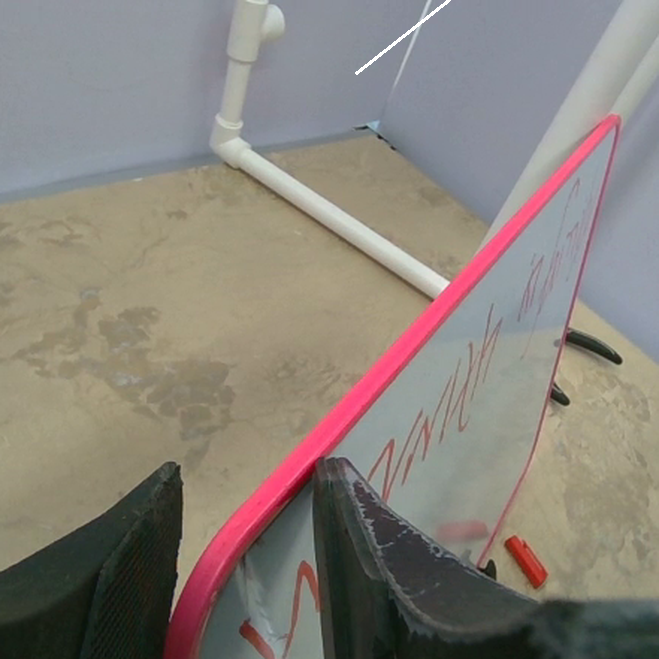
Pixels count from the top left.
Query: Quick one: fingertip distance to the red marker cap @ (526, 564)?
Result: 427 mm
